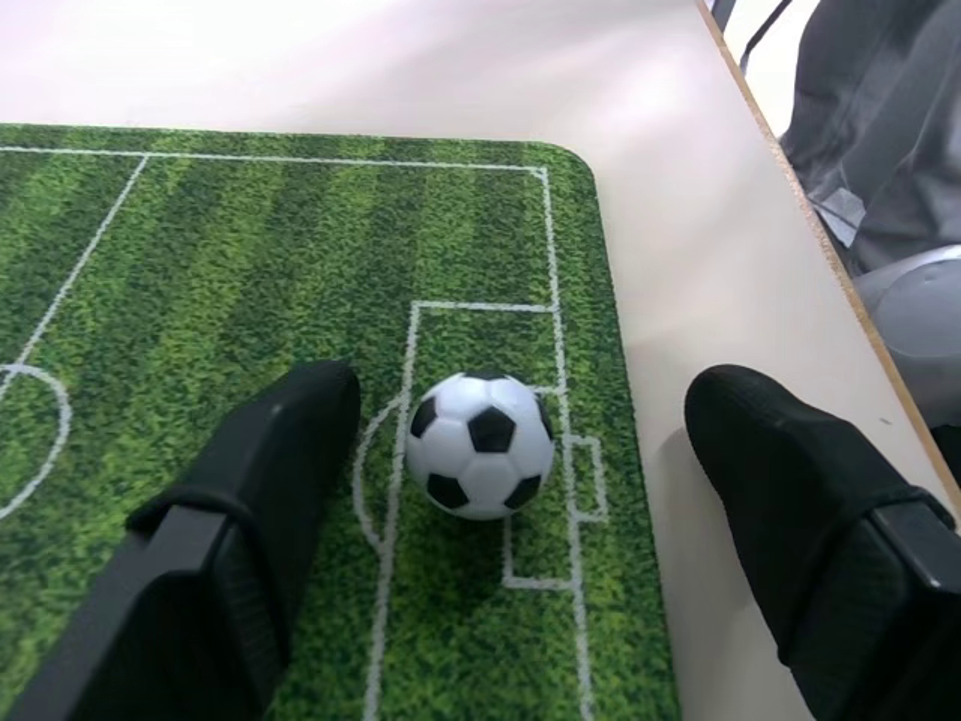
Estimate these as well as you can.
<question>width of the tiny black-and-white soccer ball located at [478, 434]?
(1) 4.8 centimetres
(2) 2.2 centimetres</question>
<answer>(2)</answer>
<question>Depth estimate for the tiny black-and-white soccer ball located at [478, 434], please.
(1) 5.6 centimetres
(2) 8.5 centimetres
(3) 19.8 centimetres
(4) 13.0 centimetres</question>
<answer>(2)</answer>
